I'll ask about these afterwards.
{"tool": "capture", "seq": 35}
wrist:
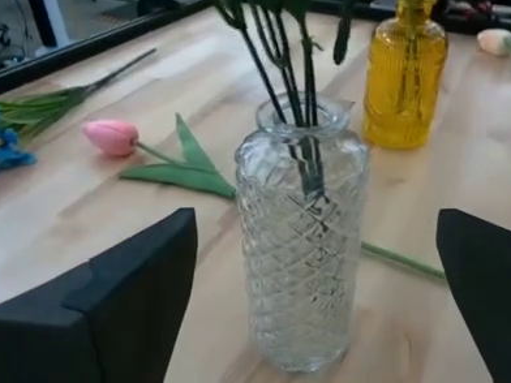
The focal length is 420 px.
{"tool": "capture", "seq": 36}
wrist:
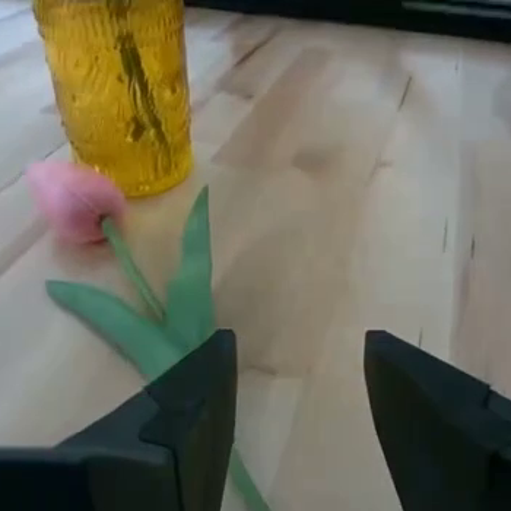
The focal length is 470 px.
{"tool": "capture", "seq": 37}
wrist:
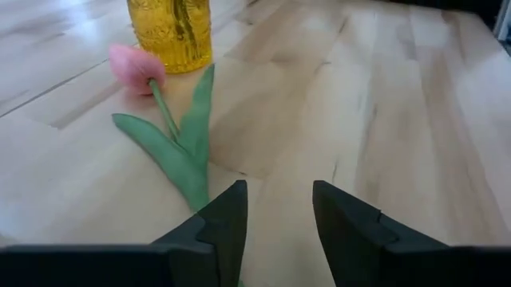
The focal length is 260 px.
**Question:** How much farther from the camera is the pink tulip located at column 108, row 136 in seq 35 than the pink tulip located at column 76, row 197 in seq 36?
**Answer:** 0.161 m

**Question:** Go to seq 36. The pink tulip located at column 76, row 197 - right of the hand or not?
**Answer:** no

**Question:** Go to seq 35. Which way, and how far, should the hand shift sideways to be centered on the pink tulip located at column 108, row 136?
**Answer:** 0.158 m to the left

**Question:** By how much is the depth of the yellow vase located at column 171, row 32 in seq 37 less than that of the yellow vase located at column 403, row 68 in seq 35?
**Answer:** 0.146 m

